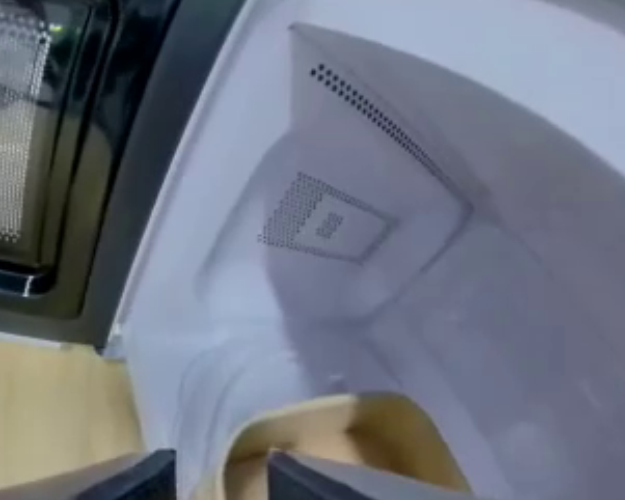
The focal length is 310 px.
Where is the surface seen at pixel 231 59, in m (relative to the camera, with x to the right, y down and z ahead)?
(-0.027, -0.074, 0.111)

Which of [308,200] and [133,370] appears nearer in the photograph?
[133,370]

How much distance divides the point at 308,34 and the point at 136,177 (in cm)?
8.9

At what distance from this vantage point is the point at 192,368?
0.167 m

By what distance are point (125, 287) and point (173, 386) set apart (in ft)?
0.212

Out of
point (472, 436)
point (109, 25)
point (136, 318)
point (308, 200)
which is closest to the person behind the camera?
point (109, 25)

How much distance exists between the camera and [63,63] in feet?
0.301

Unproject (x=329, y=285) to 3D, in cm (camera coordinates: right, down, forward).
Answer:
(1.5, 3.1, 28.2)

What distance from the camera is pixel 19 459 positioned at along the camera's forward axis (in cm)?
9.6

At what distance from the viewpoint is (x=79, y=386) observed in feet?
0.492

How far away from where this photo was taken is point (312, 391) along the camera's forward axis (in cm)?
22.2

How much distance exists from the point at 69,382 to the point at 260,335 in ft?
0.458

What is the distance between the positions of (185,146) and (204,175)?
0.050 feet

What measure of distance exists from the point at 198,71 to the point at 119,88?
0.031 m

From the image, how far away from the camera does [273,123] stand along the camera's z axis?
0.424 ft

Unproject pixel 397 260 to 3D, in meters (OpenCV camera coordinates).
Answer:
(0.084, 0.009, 0.320)

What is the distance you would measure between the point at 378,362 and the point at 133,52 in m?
0.311

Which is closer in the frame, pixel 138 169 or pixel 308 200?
pixel 138 169

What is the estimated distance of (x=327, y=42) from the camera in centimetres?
10.6

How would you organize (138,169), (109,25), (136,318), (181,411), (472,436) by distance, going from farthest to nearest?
1. (472,436)
2. (136,318)
3. (181,411)
4. (138,169)
5. (109,25)

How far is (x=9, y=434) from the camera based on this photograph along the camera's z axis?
0.331 ft

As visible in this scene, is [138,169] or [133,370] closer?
[138,169]

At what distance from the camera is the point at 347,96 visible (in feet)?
0.462
